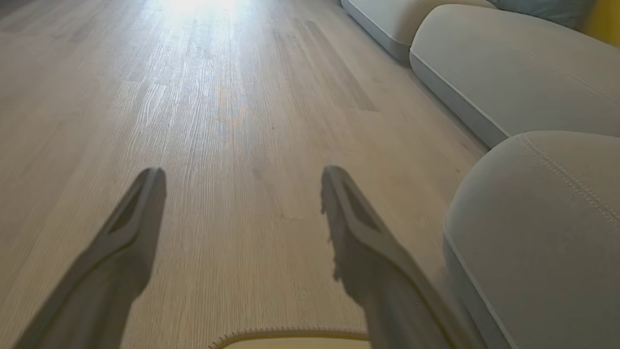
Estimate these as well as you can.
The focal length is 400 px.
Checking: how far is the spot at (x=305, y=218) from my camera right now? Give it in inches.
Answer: 35.0 in.
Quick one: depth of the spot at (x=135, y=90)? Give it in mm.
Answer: 1174 mm.
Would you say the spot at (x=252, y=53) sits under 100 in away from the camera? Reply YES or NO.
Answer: YES.
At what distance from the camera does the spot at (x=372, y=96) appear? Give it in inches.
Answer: 60.3 in.
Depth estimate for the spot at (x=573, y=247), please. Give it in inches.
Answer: 21.0 in.
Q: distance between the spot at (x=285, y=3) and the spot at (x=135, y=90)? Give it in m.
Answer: 1.655 m.
